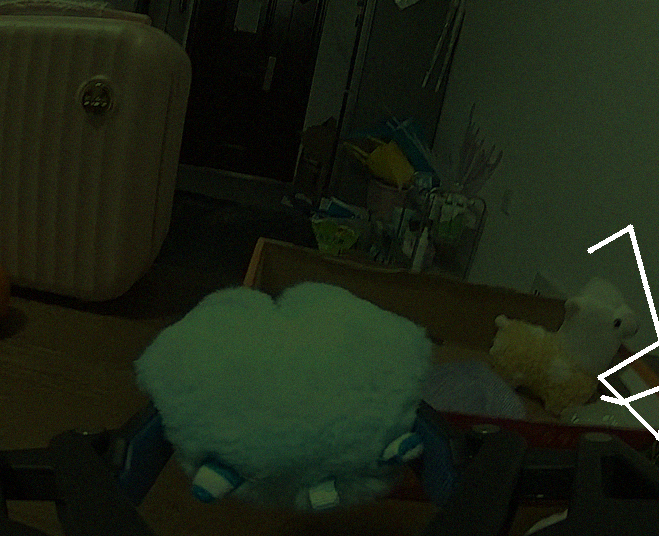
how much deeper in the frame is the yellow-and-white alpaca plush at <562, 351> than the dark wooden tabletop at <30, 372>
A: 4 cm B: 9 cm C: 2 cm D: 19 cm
B
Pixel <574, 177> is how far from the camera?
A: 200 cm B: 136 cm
B
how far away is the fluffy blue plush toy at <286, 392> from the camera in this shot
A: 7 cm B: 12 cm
B
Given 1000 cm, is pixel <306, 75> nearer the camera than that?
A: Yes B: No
A
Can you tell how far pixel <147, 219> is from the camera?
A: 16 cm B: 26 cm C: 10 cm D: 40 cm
D
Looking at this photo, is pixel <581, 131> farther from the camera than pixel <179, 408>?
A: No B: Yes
B
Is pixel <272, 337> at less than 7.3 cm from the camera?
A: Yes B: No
B
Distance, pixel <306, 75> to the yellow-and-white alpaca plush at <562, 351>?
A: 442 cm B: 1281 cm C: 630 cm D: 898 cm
A
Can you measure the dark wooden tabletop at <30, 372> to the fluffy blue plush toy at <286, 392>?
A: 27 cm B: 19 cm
A
